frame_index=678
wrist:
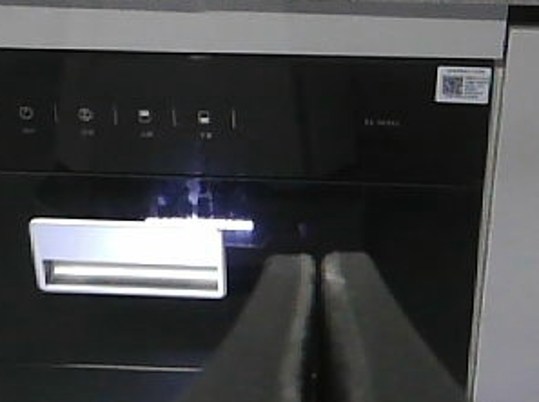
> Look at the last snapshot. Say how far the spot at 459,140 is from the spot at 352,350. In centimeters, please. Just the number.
60.6
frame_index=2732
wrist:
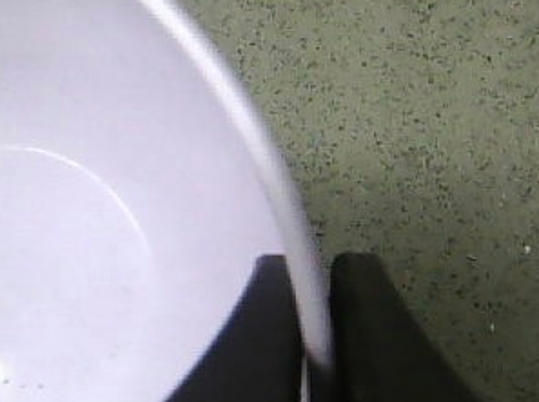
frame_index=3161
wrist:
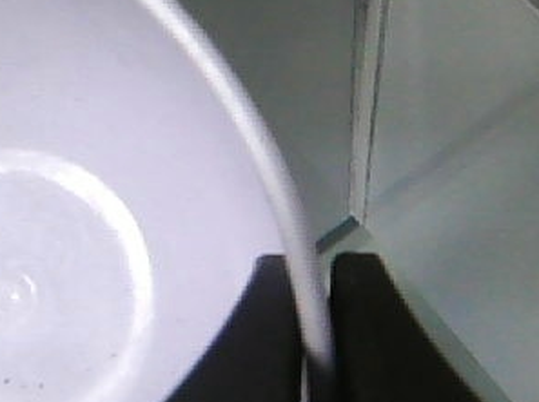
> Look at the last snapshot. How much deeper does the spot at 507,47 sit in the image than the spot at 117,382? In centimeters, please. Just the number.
36.8
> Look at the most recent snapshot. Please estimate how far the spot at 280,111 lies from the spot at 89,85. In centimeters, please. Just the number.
58.5
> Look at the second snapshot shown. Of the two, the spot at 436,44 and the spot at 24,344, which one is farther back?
spot at 436,44
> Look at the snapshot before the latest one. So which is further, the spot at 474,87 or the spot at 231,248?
spot at 474,87
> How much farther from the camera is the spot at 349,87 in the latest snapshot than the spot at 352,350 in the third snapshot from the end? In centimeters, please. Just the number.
69.1
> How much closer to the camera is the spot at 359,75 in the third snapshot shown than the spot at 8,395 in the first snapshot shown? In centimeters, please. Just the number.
12.6
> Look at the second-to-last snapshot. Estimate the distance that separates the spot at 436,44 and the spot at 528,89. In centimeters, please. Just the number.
4.8
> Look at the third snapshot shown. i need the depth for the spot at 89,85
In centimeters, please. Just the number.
15.3
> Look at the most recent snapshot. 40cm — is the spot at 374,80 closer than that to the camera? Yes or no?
No
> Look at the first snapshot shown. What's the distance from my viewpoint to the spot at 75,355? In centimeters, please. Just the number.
84.9
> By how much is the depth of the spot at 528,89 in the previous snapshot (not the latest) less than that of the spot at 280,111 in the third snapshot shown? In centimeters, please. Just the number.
32.3
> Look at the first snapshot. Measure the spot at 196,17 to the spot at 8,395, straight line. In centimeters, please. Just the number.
43.6
